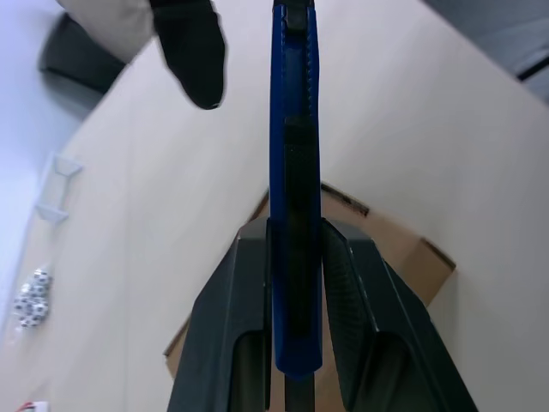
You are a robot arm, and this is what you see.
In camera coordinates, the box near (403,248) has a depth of 16 centimeters.
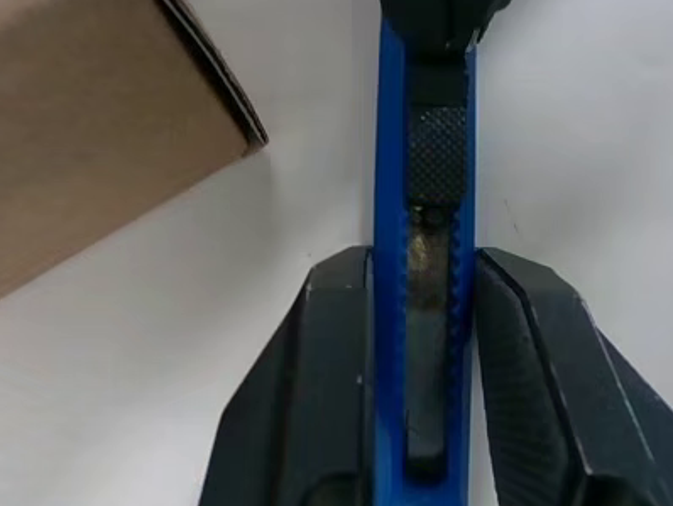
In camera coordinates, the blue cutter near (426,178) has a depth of 9 centimeters.
